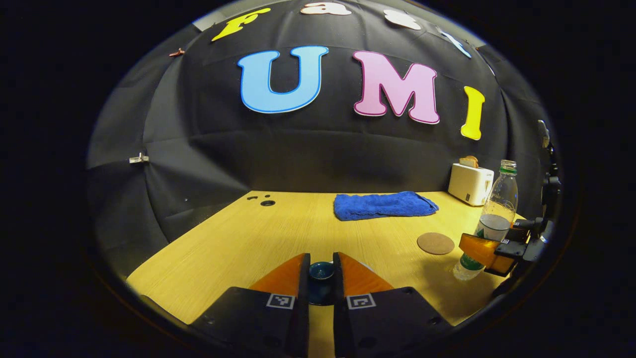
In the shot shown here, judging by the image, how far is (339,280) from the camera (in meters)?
0.092

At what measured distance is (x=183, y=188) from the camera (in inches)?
20.49

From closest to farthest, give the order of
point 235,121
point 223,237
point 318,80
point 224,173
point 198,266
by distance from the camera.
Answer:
point 198,266, point 223,237, point 318,80, point 235,121, point 224,173

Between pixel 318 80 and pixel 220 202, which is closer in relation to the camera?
pixel 318 80

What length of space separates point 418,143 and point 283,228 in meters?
0.572

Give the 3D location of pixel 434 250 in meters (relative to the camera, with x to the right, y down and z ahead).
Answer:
(0.243, 0.160, 0.235)

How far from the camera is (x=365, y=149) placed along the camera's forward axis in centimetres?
53.1

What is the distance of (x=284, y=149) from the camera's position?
1.799 feet

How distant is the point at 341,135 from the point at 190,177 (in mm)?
663

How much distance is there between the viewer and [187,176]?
53.1 cm

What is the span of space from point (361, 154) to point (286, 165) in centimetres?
27.6

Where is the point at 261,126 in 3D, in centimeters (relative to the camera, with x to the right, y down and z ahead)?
(-19.9, -22.9, 50.8)

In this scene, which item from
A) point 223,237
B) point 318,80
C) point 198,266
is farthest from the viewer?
point 318,80

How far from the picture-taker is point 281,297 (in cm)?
6.7

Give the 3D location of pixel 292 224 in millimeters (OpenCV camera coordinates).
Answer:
(-68, 128, 408)

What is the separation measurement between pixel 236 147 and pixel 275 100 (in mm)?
253

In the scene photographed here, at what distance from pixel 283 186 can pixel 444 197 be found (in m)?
0.690

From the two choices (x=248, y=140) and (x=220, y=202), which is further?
(x=220, y=202)

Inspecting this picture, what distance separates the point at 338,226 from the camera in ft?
1.294

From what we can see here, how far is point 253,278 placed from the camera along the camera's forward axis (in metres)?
0.204

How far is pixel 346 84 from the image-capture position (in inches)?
16.89

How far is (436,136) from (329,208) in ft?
1.736

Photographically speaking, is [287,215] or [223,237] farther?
[287,215]
